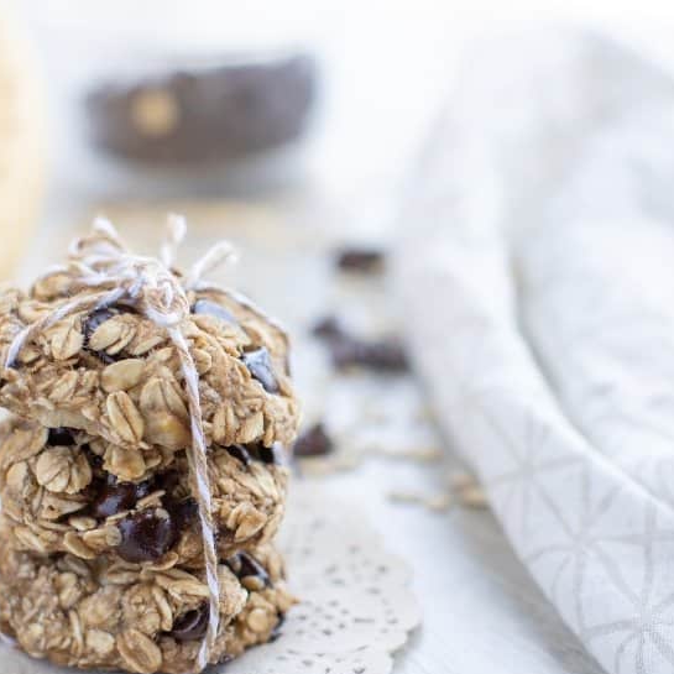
what's the real distance the white twine at pixel (x=161, y=311) to the top cookie at pixel (x=137, y=371)
Reply in plain English. They're about 1.4 centimeters apart.
Okay, and how long is the chocolate crumb at pixel (x=360, y=349)? Reply in plain English. Roughly 2.8 centimeters at its longest.
Which is the more faraway one, the chocolate crumb at pixel (x=360, y=349) or the top cookie at pixel (x=137, y=371)? Reply in plain English. The farther one is the chocolate crumb.
